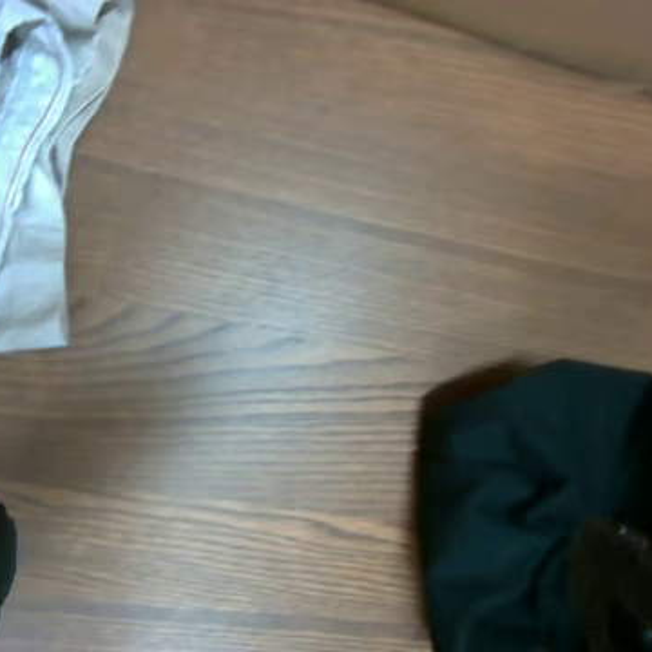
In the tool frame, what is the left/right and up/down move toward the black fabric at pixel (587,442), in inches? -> Shift 7.8 inches right and 6.9 inches down.
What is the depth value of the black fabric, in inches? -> It's about 15.7 inches away.
